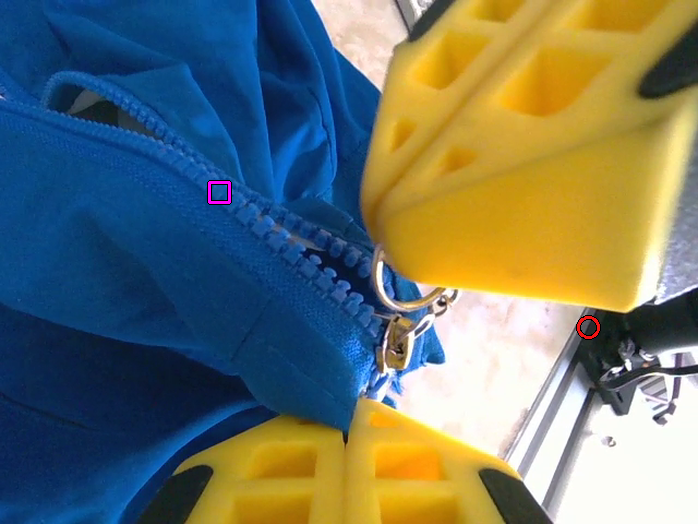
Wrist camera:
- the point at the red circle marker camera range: 38.2cm.
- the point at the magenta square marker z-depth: 7.2cm.
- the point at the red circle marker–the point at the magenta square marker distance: 39.8cm.
